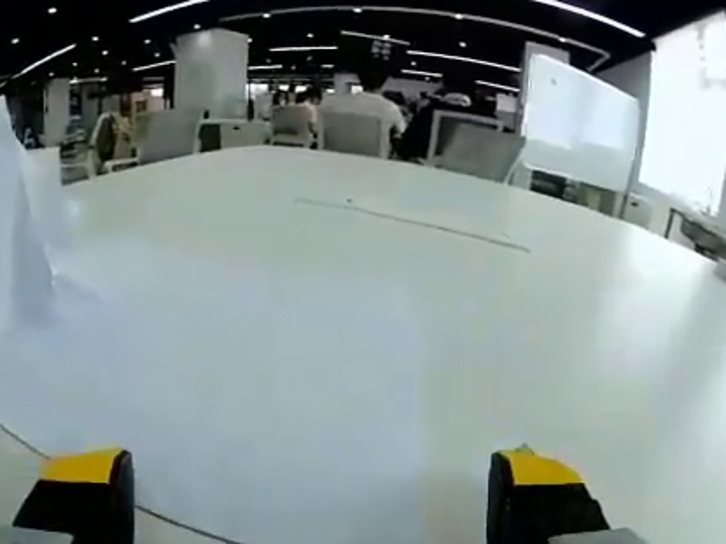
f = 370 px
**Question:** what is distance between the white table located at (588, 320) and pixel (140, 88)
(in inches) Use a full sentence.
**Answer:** As the crow flies, the white table located at (588, 320) to pixel (140, 88) is 223.0 in.

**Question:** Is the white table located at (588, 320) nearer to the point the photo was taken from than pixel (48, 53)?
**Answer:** Yes.

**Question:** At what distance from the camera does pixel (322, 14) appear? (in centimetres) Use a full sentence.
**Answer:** Looking through the camera, pixel (322, 14) is about 460.3 cm away.

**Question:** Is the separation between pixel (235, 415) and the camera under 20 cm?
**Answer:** Yes.

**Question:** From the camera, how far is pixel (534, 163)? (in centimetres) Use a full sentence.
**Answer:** The distance from the camera to pixel (534, 163) is 165.8 cm.

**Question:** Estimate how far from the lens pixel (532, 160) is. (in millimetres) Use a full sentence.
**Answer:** Looking through the camera, pixel (532, 160) is about 1651 mm away.

